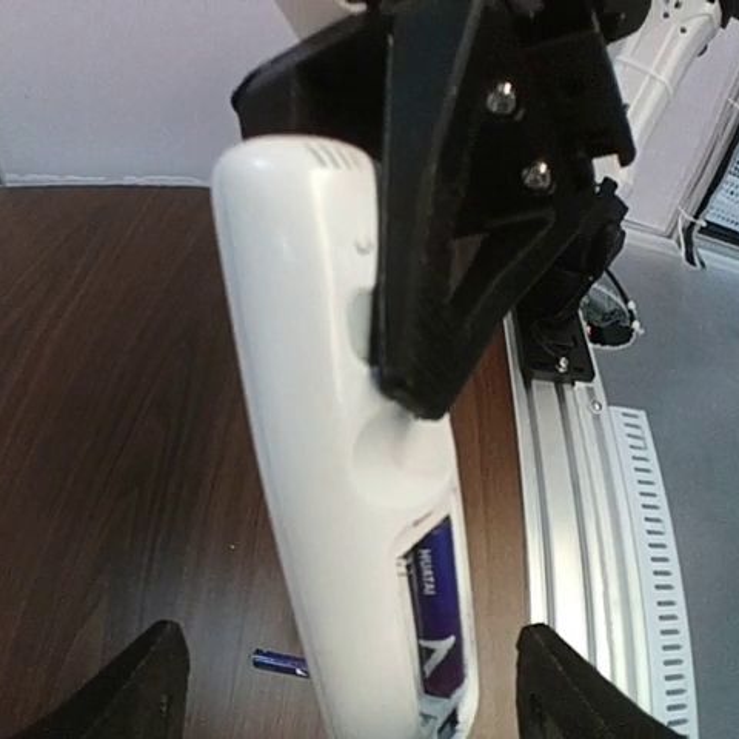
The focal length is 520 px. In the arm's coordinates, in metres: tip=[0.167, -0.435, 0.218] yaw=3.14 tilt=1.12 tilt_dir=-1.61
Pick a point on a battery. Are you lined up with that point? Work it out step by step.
Battery: at (433, 584)
Where the gripper would land if lowered straight down: (351, 654)
Offset right in the image ~ 0.016 m
Offset up in the image ~ 0.012 m
Image right, in the arm's axes = (cos(yaw), sin(yaw)) = (cos(3.14), sin(3.14)) = (-1.000, 0.002)
Image up, in the arm's axes = (-sin(yaw), cos(yaw)) = (-0.002, -1.000)
Move = offset right * image right + offset up * image up = 0.016 * (-1.000, 0.002) + 0.012 * (-0.002, -1.000) = (-0.016, -0.012) m
New position = tip + move = (0.167, -0.435) + (-0.016, -0.012) = (0.151, -0.447) m
Length of the move = sqrt((-0.016)**2 + (-0.012)**2) = 0.02000 m
Lined up (within 0.02 m)? 0.02000 >= 0.02, so no
